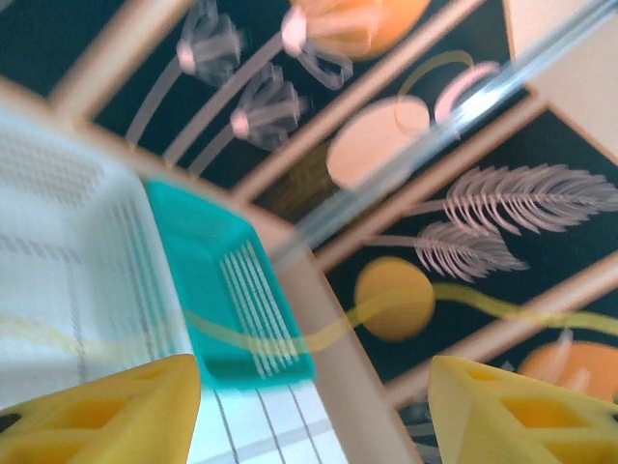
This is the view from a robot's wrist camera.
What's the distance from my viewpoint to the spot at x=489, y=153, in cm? Estimated at 82.2 centimeters.
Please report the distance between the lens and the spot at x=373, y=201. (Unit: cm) Around 94.0 centimeters.
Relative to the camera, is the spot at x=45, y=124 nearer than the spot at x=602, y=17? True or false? true
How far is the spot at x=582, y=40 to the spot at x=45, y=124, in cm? roughly 98.9 centimeters
